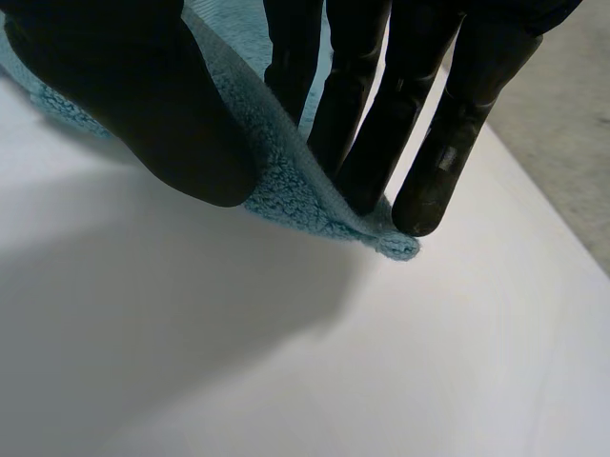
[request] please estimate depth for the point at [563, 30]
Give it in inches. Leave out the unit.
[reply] 18.9
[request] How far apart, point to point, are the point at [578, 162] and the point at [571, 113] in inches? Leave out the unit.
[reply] 2.6
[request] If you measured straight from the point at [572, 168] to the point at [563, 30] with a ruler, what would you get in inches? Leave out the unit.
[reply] 7.1
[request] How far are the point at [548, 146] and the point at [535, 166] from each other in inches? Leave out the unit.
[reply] 1.2
